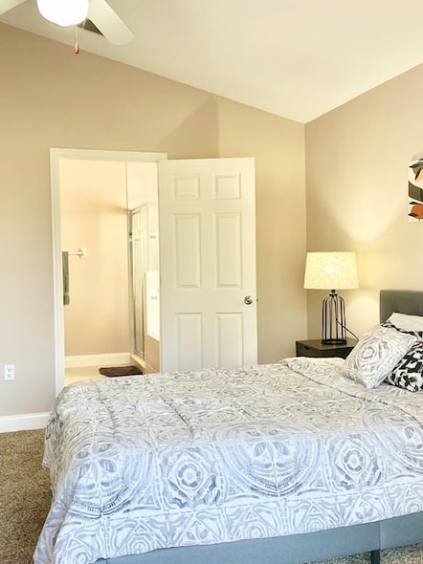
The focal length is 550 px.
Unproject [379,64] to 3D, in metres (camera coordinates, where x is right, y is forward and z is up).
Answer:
(1.10, 3.55, 1.42)

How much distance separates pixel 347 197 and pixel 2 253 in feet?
8.97

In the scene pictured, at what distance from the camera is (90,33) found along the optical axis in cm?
412

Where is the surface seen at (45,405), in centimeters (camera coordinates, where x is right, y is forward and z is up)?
(-131, 448, -99)

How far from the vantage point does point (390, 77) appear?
369 cm

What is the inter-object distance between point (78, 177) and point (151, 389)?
4.33 metres

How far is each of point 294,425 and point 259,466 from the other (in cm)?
26

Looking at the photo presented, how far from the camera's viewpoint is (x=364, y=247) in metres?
4.11

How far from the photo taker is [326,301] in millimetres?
4632

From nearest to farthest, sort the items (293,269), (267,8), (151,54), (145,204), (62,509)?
(62,509), (267,8), (151,54), (293,269), (145,204)

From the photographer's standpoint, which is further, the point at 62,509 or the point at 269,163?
the point at 269,163

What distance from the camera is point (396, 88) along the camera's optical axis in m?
3.65

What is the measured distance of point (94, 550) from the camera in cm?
189

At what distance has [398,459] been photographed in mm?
2160

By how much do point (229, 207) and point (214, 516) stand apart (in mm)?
2914

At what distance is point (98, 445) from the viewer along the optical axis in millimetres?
2046

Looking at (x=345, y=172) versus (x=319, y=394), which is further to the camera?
(x=345, y=172)

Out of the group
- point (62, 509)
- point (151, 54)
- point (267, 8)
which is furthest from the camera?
point (151, 54)

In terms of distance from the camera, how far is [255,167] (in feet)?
15.7

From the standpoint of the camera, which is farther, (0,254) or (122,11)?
(0,254)

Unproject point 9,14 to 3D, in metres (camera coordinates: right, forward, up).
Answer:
(-1.49, 4.16, 1.97)

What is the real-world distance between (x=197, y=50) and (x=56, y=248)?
6.13 ft

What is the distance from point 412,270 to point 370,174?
846mm
